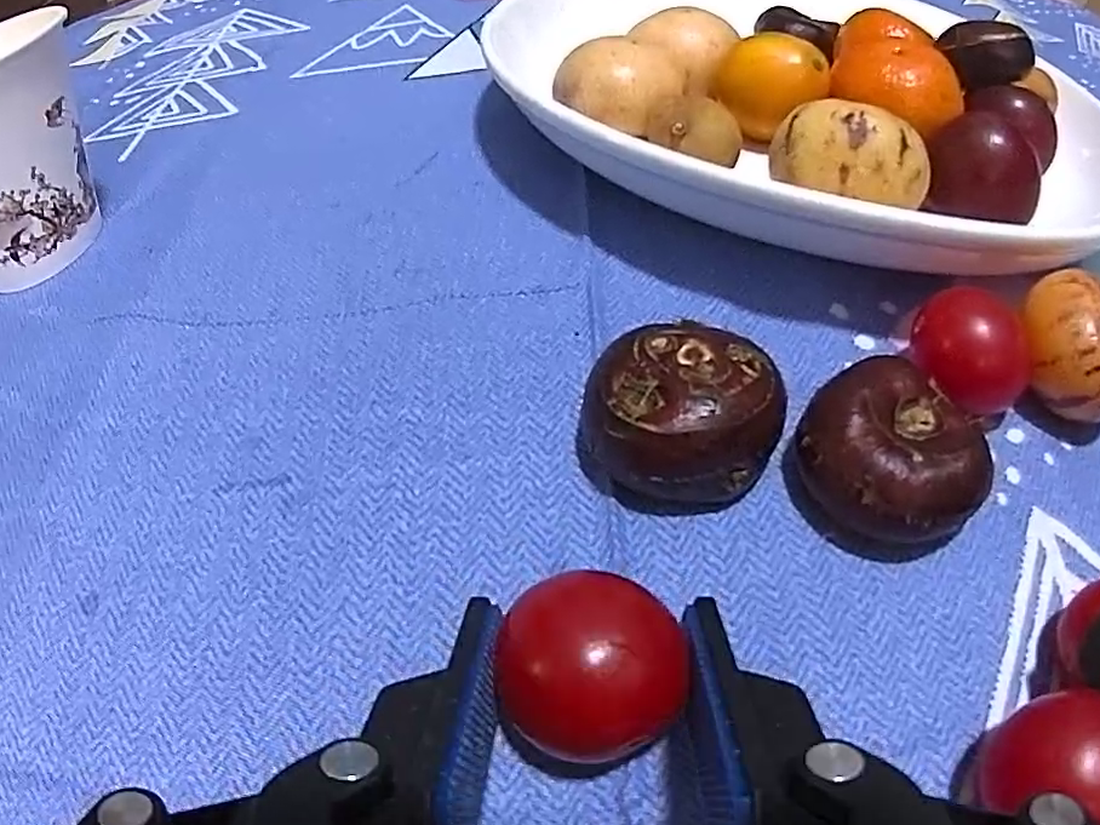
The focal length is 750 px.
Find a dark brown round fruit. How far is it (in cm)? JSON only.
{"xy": [683, 413], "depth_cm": 13.9}
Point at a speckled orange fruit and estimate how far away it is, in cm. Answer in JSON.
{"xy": [1081, 332], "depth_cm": 14.9}
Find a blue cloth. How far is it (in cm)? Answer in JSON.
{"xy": [138, 517], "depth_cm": 14.4}
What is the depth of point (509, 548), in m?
0.14
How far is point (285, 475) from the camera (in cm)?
15.4
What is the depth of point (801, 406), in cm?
16.9
